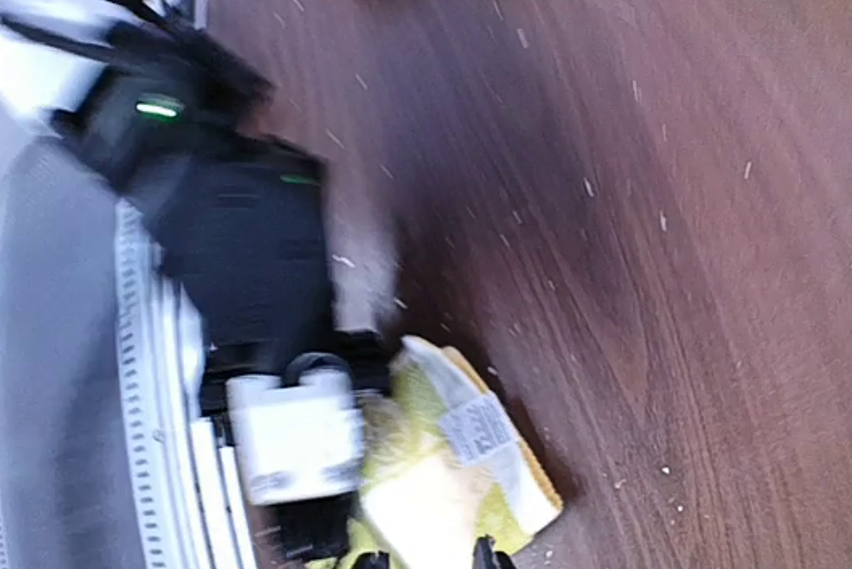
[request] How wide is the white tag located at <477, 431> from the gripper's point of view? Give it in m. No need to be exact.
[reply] 0.03 m.
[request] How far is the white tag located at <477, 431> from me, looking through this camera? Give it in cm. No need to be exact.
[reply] 28 cm.
